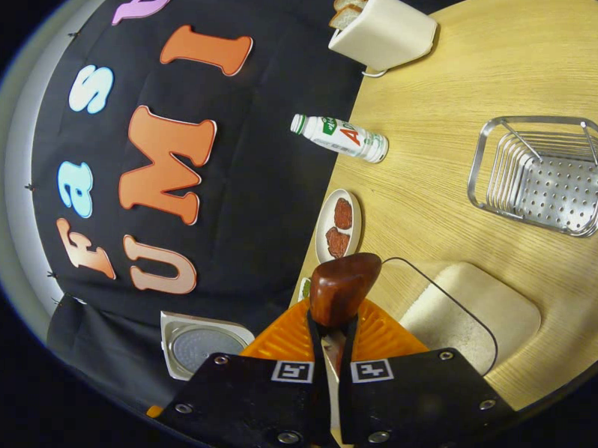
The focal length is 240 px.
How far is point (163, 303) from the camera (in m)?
0.75
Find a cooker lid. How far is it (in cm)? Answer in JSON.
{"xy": [200, 342], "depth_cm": 37.2}
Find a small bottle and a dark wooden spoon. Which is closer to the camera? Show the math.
Small bottle: at (338, 136), depth ≈ 38.9 cm
Dark wooden spoon: at (338, 289), depth ≈ 8.8 cm
Compare the depths: 8.8 < 38.9
Closer to the camera: dark wooden spoon
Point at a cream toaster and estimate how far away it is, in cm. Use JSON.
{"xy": [381, 31], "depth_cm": 30.0}
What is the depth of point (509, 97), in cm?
19.9
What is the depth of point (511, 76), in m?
0.19
